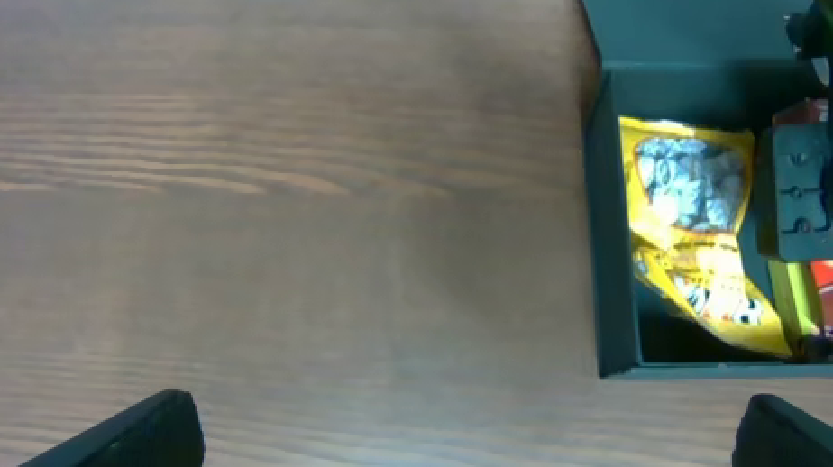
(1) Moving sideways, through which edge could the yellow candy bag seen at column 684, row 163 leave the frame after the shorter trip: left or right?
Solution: Right
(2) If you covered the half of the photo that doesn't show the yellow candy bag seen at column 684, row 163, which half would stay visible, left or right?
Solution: Right
